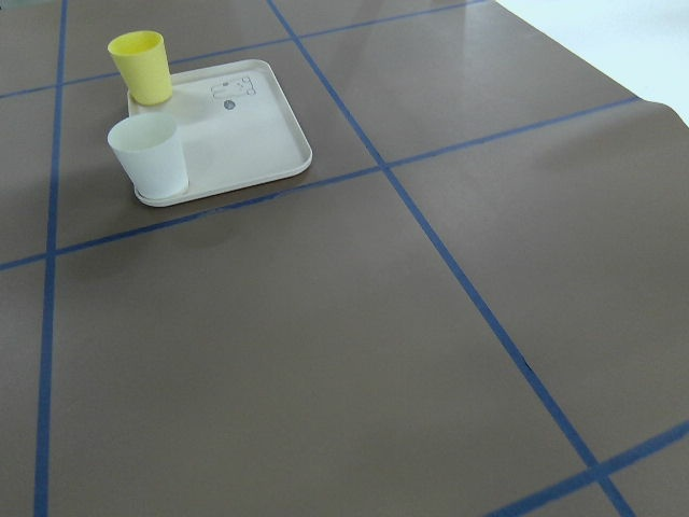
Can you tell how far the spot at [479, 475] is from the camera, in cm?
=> approx. 37 cm
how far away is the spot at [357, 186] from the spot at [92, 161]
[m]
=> approx. 0.36 m
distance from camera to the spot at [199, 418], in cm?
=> approx. 41 cm
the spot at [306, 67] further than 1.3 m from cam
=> no
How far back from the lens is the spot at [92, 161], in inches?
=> approx. 26 in
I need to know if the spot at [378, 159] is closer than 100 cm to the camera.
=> yes
